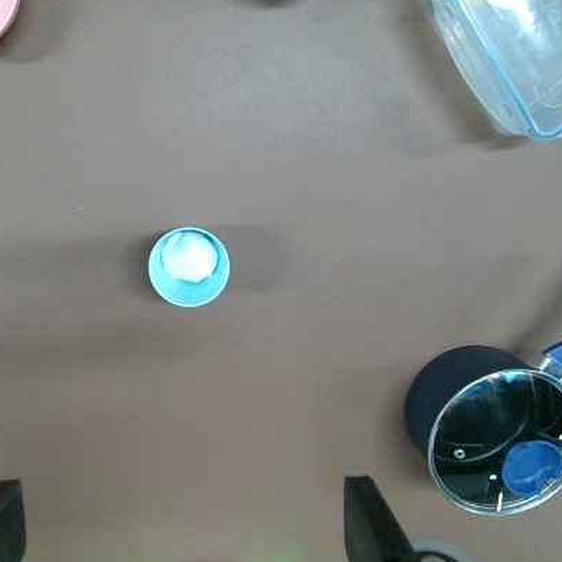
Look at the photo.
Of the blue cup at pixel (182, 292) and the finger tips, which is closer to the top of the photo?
The blue cup at pixel (182, 292).
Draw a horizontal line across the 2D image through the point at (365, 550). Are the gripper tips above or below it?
Above.
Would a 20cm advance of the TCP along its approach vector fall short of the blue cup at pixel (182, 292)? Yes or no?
Yes.
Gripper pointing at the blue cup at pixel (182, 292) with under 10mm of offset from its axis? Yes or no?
No.
